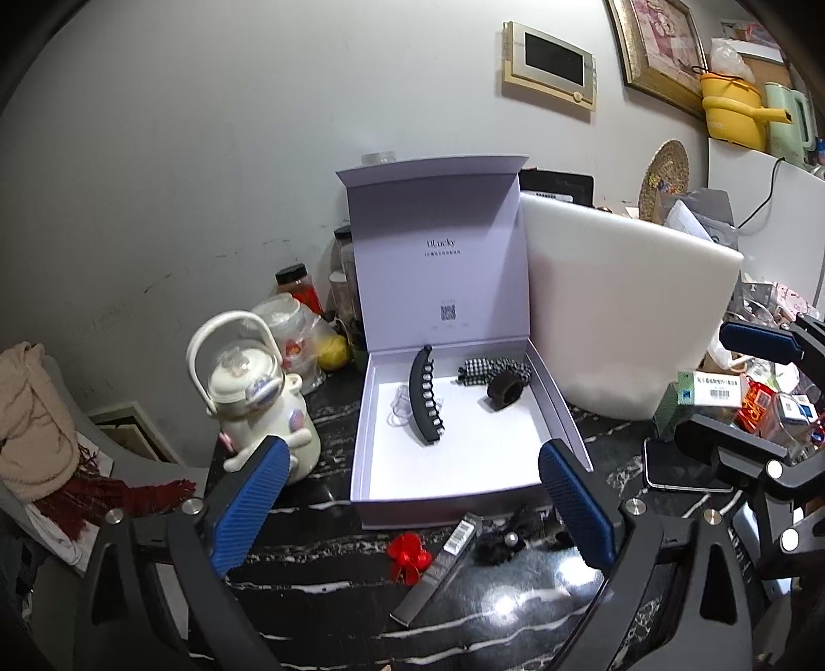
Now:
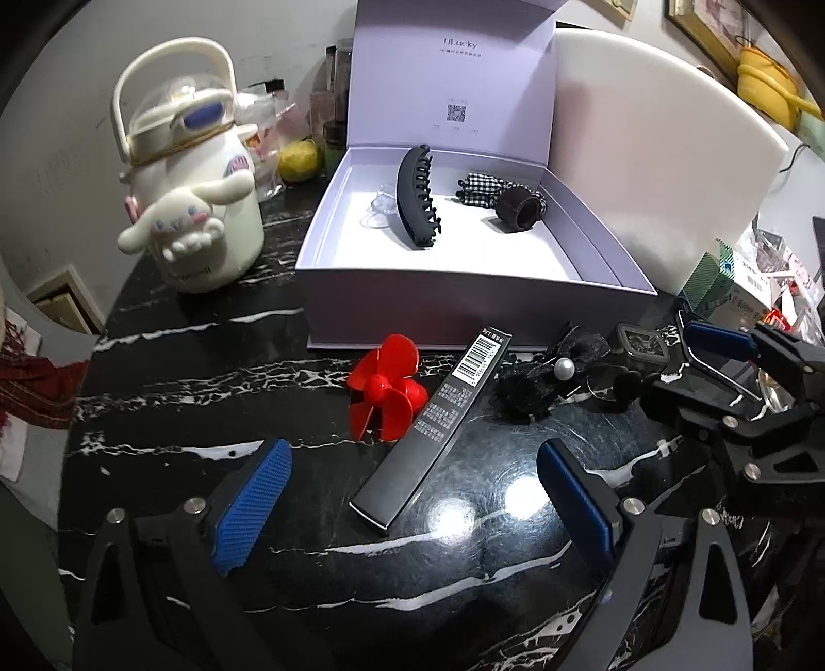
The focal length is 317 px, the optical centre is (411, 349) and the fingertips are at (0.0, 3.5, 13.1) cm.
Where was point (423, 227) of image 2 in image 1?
[431, 432]
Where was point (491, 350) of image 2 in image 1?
[467, 531]
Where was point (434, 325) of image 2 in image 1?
[436, 515]
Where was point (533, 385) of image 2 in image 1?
[493, 549]
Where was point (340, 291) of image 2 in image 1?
[377, 507]
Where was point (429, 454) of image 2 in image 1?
[429, 591]
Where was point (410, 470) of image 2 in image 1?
[419, 599]
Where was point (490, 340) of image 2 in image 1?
[468, 524]
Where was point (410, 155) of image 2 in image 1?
[417, 362]
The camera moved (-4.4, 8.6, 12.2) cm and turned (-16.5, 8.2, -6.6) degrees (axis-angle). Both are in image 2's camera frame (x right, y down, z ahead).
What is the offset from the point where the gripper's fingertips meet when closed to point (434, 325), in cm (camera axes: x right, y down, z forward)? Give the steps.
Same point in image 1: (436, 515)
Lens distortion: too large to triangulate
Depth ≈ 17.8 cm
Right of the camera = (x − centre x) × depth / focal length = (434 − 411) × 17.8 / 317 = 1.3 cm
Down from the camera = (y − centre y) × depth / focal length = (325 − 349) × 17.8 / 317 = -1.3 cm
From the fingertips = (right, down, depth) − fingertips = (1.3, -1.3, 17.8) − (0.0, 3.5, 13.1) = (1.3, -4.8, 4.7) cm
Between the fingers? no
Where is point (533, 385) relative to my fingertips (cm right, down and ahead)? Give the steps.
Same point in image 1: (493, 549)
Lens distortion: large, but it has little effect on this depth
Without the rotation = (493, 549) rotated by (16.5, -8.2, 6.6) degrees = (424, 440)
Shift in x = 424 − 533 = -109 px
Pixels from centre = 424 − 411 = 13 px
Depth = (focal length × move right − pixels from centre × move ahead) / shift = (317 × (-4.4) − 13 × 12.2) / (-109) = (-1394.8 − 158.6) / (-109) = -1553.4 / (-109) = 14.3 cm
Right of the camera ≈ 5.8 cm
Down from the camera ≈ 1.7 cm
From the fingertips = (right, down, depth) − fingertips = (5.8, 1.7, 14.3) − (0.0, 3.5, 13.1) = (5.8, -1.8, 1.2) cm
Between the fingers? no
